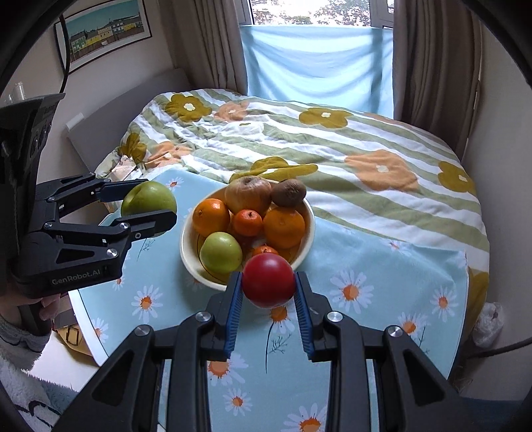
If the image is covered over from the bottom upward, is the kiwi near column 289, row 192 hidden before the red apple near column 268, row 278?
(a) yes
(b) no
(b)
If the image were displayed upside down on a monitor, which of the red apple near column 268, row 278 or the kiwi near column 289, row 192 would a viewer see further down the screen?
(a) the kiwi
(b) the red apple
(a)
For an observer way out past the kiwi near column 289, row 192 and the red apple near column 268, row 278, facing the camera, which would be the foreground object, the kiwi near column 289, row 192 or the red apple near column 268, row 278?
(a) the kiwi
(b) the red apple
(a)
